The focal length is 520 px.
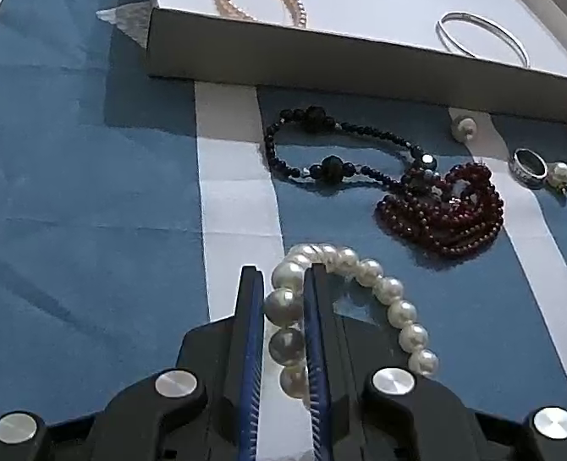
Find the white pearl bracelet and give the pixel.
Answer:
(354, 313)

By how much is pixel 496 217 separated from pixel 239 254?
11.0 cm

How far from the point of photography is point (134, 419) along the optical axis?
72 mm

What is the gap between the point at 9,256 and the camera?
5.80 inches

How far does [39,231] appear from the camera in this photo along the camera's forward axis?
0.156 metres

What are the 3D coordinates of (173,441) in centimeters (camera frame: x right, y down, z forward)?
(-1.6, 3.2, 7.3)

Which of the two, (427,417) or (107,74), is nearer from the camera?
(427,417)

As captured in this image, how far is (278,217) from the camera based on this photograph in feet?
0.610

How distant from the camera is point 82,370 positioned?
135mm

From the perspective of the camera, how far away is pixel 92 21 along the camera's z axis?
0.740ft

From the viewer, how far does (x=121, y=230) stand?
0.165m

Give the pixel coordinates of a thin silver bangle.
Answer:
[481, 34]

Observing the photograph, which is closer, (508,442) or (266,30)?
(508,442)

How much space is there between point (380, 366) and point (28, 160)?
14.3 centimetres

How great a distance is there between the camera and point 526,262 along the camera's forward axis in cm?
20.5

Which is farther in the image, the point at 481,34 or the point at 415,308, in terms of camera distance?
the point at 481,34

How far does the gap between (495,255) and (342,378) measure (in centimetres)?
14.1

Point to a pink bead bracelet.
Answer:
(261, 0)

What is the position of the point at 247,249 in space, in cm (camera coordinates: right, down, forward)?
(-1.2, 0.6, 17.5)

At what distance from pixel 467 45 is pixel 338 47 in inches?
5.52

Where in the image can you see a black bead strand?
[337,161]

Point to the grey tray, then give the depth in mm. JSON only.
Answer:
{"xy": [371, 63], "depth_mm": 222}
